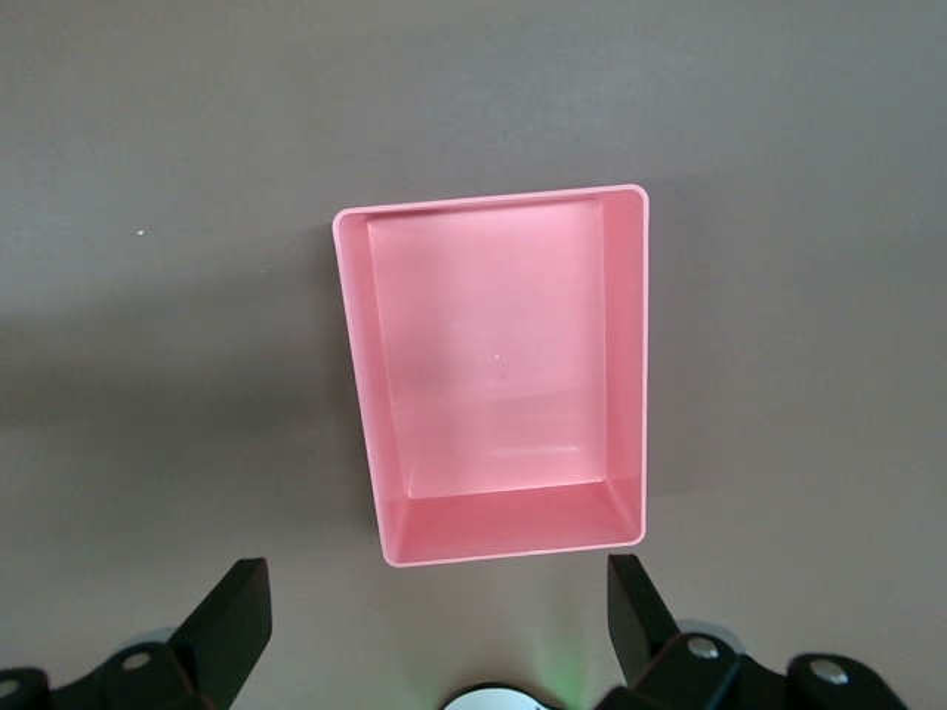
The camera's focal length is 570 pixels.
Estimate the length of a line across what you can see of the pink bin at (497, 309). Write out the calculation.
True size ≈ 24.4 cm
Edges: (359, 389), (646, 361)
Apparent size = sqrt((646 - 359)^2 + (389 - 361)^2) = 288 px
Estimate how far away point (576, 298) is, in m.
0.553
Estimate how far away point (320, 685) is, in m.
0.687
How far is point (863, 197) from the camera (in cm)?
53.3
